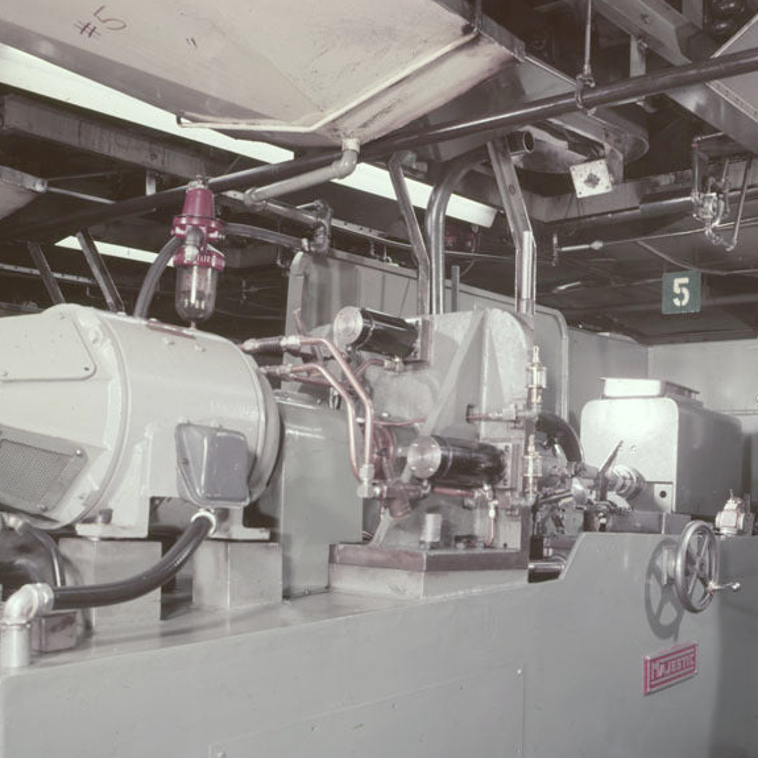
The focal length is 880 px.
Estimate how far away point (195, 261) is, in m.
1.48
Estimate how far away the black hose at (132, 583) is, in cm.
115.6
